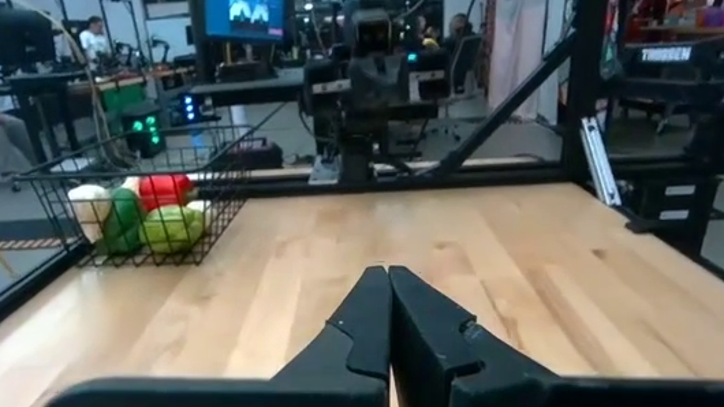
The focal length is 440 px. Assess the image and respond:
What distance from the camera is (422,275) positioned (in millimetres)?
478

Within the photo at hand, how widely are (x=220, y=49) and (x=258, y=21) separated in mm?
244

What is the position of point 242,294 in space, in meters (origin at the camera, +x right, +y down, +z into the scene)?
(-0.126, 0.096, 0.457)

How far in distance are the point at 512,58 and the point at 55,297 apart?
4816 mm

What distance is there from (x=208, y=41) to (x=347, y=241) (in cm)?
100.7

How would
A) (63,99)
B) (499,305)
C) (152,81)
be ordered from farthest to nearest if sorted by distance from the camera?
1. (152,81)
2. (63,99)
3. (499,305)

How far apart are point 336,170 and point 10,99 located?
163.84 inches

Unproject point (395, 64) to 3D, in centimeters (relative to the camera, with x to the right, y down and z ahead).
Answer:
(4.0, -16.8, 54.3)

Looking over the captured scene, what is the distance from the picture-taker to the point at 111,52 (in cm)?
399.5

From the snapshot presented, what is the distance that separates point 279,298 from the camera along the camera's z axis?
17.66 inches

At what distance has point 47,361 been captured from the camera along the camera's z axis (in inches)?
14.42

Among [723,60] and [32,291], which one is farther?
[723,60]

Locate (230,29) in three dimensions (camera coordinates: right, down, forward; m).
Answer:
(-0.412, -0.543, 1.379)

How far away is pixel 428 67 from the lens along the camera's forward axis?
0.576 metres

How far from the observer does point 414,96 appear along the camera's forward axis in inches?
23.15

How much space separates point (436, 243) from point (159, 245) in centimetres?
34.2

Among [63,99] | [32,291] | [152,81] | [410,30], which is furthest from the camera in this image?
[152,81]

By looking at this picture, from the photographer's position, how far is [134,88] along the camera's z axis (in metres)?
4.044

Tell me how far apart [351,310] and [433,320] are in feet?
0.049

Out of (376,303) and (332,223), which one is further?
(332,223)

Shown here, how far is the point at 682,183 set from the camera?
0.757 metres

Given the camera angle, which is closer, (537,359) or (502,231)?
(537,359)

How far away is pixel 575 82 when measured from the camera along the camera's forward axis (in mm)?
706
